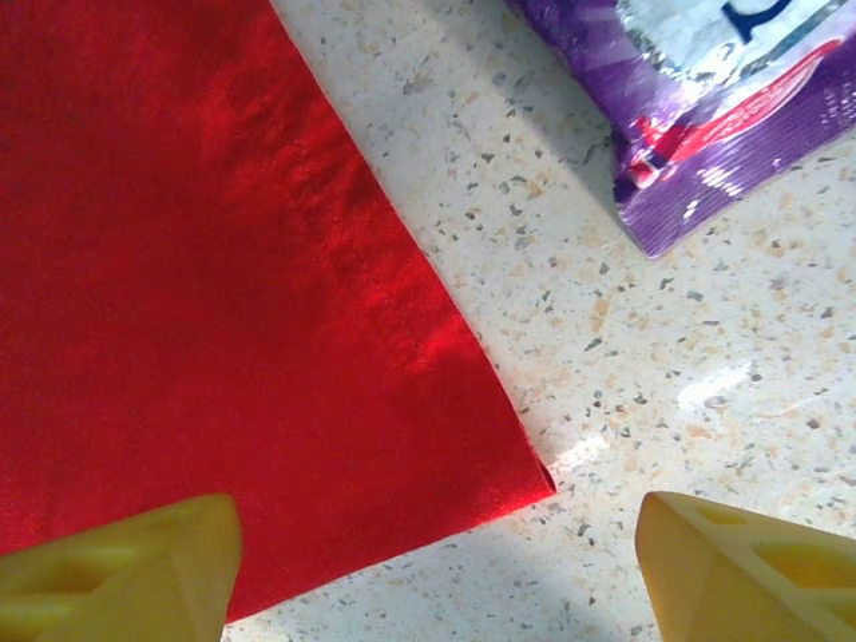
Which way in the image, up or down, should the robot move the red cloth at (228, 320) to put it at the patterned packet at (717, 92)?
up
The red cloth at (228, 320) doesn't move. Which way, right or left, does the patterned packet at (717, 92) need to travel in the image to reach it?
left
Would carrying the patterned packet at (717, 92) to the red cloth at (228, 320) move it farther from the camera or closer to the camera?
farther
